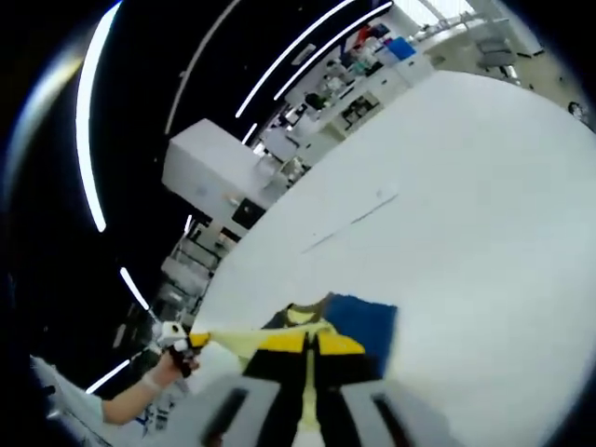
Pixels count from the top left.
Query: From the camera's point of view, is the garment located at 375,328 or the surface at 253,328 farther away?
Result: the surface at 253,328
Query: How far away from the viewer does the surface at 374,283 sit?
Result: 10.5 inches
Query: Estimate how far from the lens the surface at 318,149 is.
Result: 83.5 inches
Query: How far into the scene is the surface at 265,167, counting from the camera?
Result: 97.8 inches
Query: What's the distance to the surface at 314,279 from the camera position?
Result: 15.6 inches
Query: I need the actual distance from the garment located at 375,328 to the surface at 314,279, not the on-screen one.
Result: 7.8 inches
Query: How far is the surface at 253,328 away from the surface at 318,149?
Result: 83.1 inches
